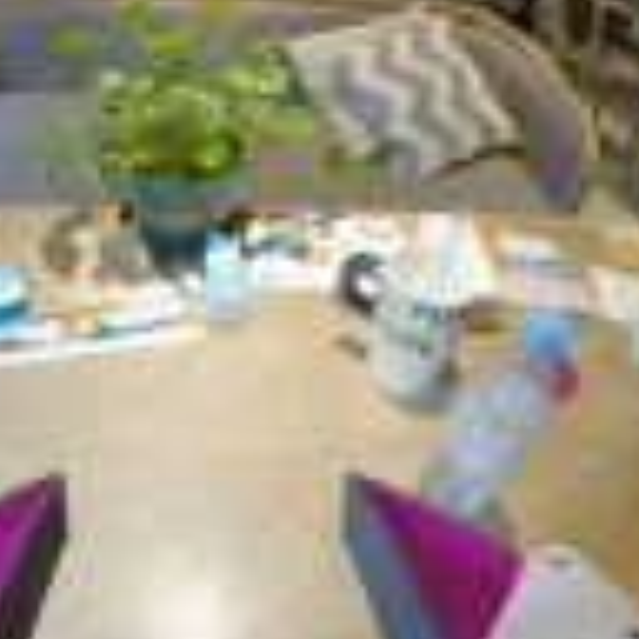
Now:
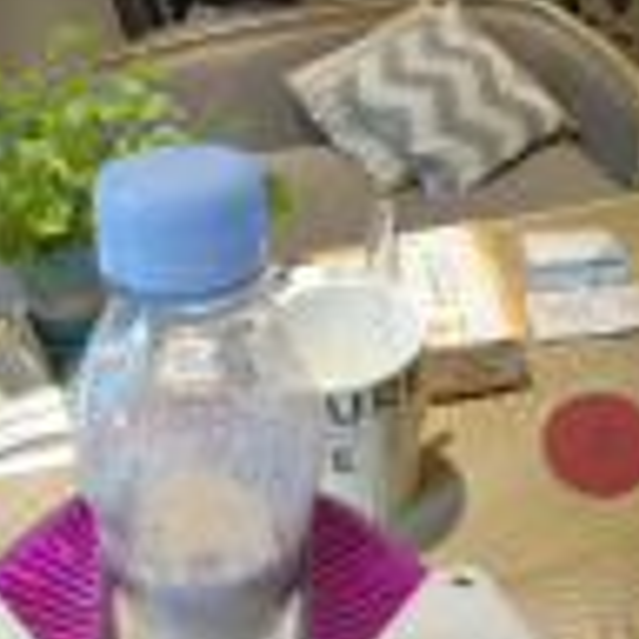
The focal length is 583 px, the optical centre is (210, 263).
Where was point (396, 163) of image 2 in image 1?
[369, 139]
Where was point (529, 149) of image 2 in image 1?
[481, 154]
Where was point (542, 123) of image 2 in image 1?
[496, 135]
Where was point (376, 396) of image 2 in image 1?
[457, 312]
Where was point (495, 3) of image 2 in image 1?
[479, 24]
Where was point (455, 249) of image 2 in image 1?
[459, 232]
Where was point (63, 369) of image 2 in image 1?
[166, 267]
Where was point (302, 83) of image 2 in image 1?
[299, 51]
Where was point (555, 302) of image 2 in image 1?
[513, 280]
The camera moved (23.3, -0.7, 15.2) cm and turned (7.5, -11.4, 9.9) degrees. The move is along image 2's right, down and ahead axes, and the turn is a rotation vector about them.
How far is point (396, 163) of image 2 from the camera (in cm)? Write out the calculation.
In image 1: (369, 139)
Lens distortion: too large to triangulate
Depth by eye: about 117.2 cm
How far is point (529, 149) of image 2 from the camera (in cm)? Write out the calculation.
In image 1: (481, 154)
Lens distortion: too large to triangulate
Depth by eye: about 110.6 cm
